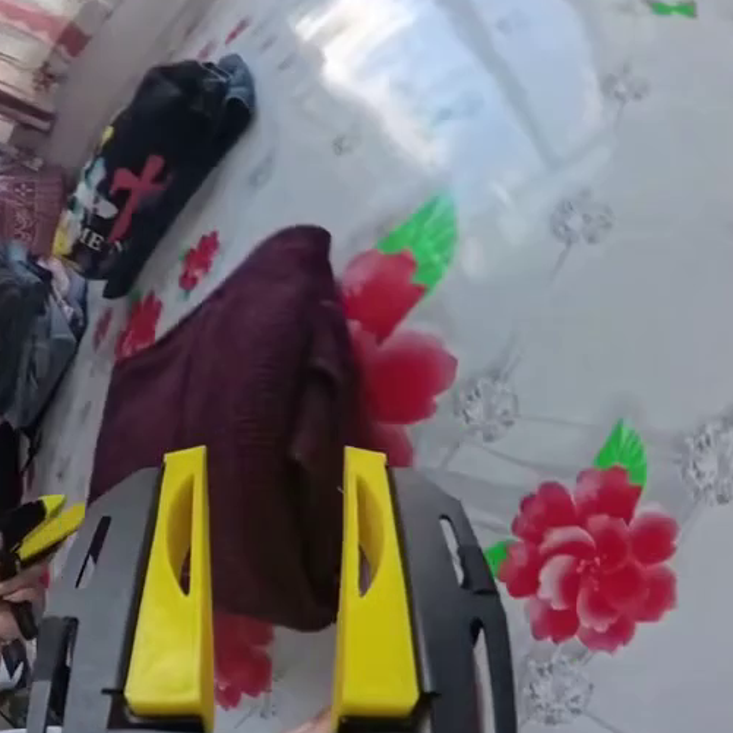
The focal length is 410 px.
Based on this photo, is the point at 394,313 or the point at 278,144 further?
the point at 278,144

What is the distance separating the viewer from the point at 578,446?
7.43 inches

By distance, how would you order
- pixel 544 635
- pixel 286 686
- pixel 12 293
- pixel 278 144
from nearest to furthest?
pixel 544 635 < pixel 286 686 < pixel 278 144 < pixel 12 293

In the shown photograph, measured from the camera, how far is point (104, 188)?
1.610 ft

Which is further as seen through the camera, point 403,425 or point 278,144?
point 278,144

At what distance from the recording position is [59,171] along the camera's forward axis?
1.388 m

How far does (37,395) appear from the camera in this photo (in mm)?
731

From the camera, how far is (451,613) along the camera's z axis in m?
0.069

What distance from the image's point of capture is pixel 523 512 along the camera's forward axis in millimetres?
192

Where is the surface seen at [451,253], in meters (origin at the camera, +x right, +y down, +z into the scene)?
(0.056, -0.072, 0.268)

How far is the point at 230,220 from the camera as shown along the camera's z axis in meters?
0.462

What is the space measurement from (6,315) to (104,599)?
836 mm

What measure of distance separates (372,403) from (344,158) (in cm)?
23.8

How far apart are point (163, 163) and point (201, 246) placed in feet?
0.510

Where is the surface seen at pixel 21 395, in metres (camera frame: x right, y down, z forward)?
(-0.753, 0.026, 0.697)

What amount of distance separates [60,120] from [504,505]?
6.432ft

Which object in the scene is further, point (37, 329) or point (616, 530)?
point (37, 329)

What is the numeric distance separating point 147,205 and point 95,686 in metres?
0.636

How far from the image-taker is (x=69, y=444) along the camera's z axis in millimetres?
614

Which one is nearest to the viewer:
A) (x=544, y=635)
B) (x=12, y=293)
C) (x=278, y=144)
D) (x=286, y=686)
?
(x=544, y=635)

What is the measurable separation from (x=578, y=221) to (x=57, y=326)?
884 millimetres

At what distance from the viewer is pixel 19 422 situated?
2.419ft

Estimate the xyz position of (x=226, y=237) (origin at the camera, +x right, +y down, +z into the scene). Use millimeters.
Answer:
(-153, -154, 454)
